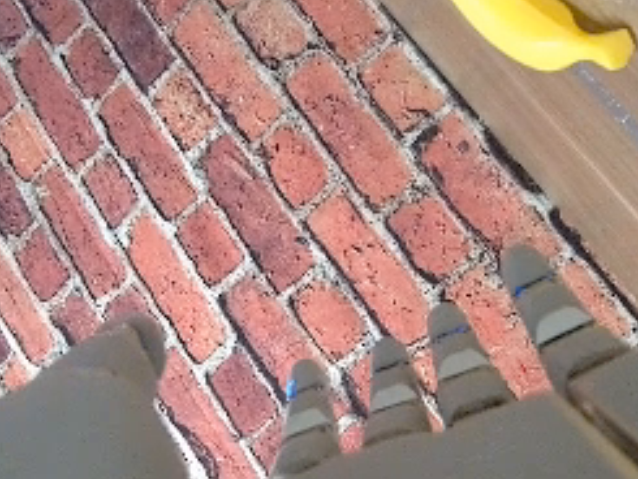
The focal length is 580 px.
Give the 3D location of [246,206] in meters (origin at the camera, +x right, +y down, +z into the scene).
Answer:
(-0.088, -0.033, 0.693)

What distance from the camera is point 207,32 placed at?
2.378ft

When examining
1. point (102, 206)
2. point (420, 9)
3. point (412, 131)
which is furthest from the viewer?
point (102, 206)

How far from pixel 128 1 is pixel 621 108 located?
625 millimetres

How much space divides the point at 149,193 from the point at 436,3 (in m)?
0.404

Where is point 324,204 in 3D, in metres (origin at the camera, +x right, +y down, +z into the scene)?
(0.005, -0.034, 0.668)

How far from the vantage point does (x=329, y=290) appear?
0.658 m

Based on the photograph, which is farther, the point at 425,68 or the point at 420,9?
the point at 425,68

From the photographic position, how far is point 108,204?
0.745 metres

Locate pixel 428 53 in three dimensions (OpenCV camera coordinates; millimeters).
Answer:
(115, -178, 640)

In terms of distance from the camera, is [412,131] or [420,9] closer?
[420,9]

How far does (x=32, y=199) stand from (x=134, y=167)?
0.524 ft

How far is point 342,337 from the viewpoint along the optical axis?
2.131 feet

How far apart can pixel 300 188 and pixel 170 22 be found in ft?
0.852

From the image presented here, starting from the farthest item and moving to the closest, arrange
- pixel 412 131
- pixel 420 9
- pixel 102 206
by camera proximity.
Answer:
pixel 102 206 > pixel 412 131 > pixel 420 9

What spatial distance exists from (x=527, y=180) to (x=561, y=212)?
0.046m

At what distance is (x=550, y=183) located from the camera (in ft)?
1.829

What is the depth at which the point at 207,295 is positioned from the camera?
27.43 inches

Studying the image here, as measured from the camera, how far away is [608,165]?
1.338 feet

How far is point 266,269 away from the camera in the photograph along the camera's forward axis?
67.9 centimetres

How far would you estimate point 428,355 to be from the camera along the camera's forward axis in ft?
2.046

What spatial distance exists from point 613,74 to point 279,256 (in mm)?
423

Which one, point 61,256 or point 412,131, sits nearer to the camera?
point 412,131
